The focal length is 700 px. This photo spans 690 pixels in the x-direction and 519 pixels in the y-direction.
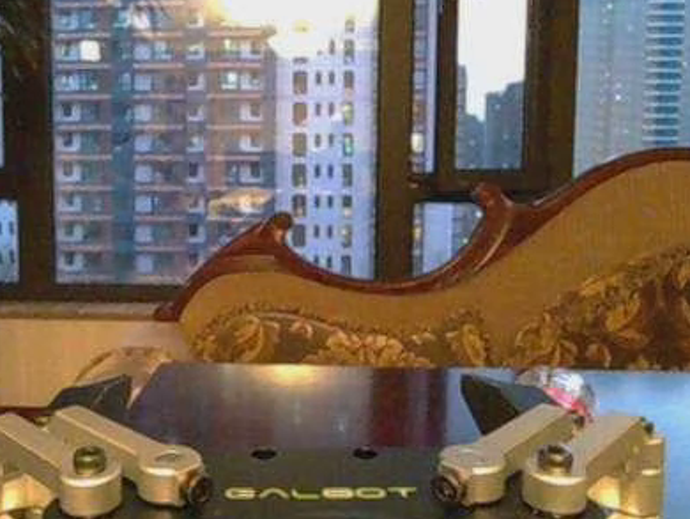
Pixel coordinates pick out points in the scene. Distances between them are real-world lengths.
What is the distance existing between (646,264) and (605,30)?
1.17 metres

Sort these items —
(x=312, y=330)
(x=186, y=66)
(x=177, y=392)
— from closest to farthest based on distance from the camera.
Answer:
(x=177, y=392) < (x=312, y=330) < (x=186, y=66)

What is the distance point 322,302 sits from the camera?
5.562 ft

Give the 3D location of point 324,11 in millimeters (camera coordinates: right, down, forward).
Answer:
(-69, -833, 2327)

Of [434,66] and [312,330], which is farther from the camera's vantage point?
[434,66]

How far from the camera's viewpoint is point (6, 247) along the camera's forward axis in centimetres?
228.0

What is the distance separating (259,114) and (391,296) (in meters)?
0.94

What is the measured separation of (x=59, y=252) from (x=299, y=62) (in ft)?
3.43

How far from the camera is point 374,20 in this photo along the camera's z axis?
2.35 metres

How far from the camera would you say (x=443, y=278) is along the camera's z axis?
5.832 ft

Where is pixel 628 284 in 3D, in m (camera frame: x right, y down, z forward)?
(0.608, 0.051, 1.597)

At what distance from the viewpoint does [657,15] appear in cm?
245.4

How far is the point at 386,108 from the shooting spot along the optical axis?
2.39m

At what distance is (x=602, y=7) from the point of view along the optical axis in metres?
2.43

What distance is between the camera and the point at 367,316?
1.68 meters

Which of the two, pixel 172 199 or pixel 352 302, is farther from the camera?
pixel 172 199

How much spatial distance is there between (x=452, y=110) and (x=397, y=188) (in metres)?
0.33

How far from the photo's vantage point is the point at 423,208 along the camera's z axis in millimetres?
2448

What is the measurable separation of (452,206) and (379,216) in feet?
0.82

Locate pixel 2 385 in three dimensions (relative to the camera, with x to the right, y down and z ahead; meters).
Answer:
(-1.144, 0.423, 2.250)

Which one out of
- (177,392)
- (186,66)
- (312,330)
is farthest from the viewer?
(186,66)

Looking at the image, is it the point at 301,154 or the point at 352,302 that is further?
the point at 301,154

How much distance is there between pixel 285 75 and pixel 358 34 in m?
0.28
